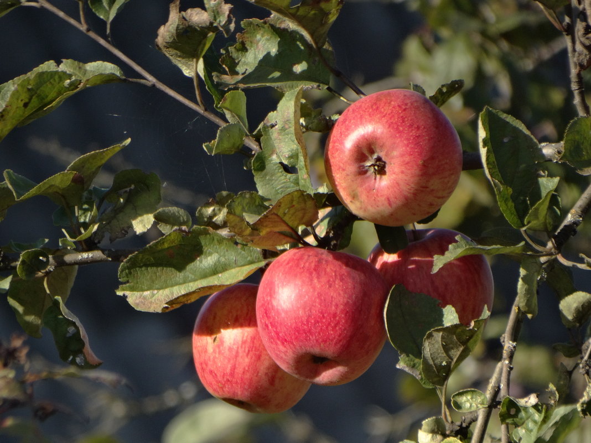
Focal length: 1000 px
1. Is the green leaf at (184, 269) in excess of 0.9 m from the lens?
No.
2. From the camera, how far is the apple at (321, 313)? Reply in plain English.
0.512 m or so.
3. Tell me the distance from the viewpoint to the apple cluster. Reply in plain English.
Its depth is about 0.512 m.
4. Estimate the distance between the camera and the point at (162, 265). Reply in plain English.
Roughly 0.529 m.
